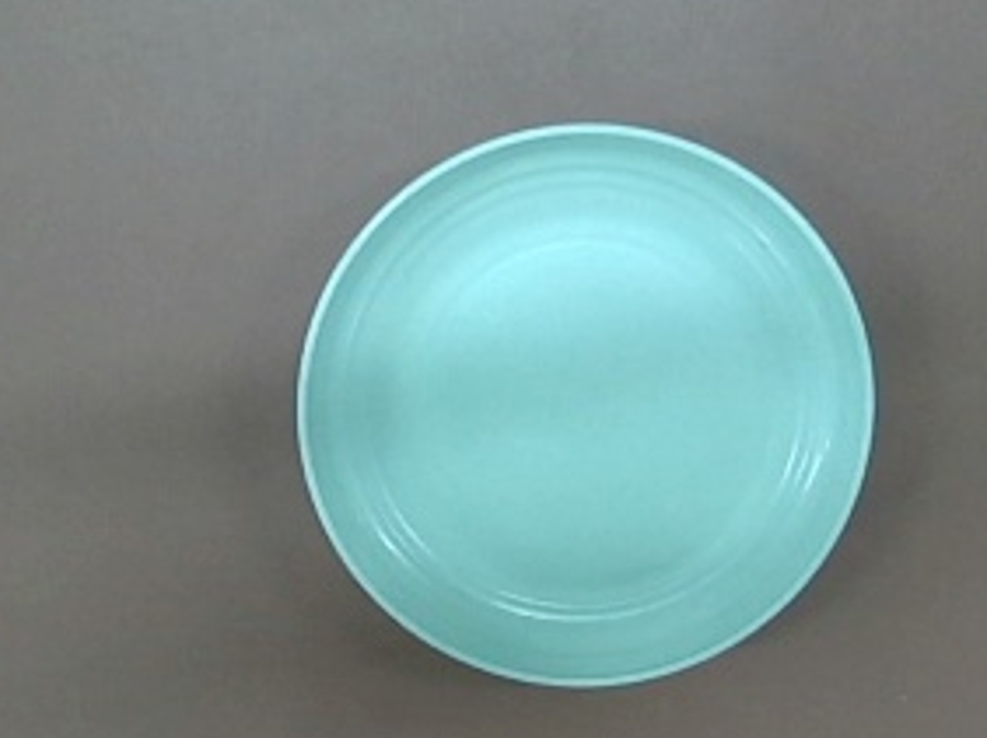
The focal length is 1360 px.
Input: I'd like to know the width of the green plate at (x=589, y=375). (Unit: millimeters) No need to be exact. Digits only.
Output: 197
